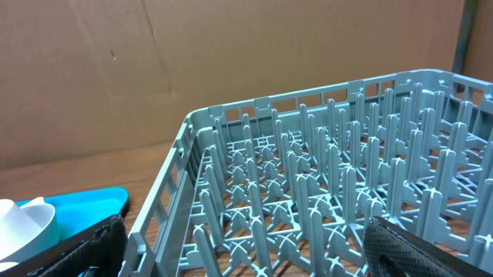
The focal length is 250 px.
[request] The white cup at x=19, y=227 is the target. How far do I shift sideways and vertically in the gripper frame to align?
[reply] 30.1 cm left and 17.6 cm down.
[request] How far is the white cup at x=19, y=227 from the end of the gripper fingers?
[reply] Around 39.1 cm.
